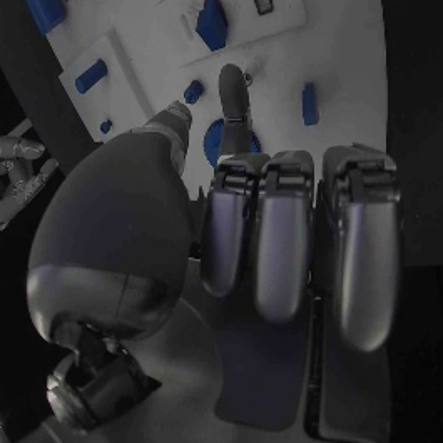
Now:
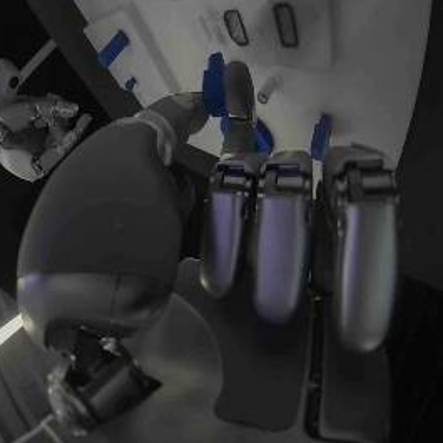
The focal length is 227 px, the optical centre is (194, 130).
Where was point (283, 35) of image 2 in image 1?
[259, 4]
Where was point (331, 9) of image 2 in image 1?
out of view
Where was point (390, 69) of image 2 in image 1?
[355, 4]
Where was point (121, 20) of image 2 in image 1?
[101, 46]
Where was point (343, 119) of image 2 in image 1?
[326, 81]
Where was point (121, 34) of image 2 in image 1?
[99, 62]
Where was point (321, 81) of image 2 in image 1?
[299, 45]
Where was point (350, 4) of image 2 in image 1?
out of view
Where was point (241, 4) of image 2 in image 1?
out of view
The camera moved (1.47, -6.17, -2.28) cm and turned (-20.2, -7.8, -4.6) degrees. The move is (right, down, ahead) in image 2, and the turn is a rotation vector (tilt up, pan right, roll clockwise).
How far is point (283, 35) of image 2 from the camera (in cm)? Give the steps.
Match in image 1: (259, 4)
Lens distortion: too large to triangulate
Depth by eye: about 12.3 cm
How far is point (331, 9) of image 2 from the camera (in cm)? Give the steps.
Match in image 1: out of view, so can't triangulate
Depth by eye: about 9.9 cm
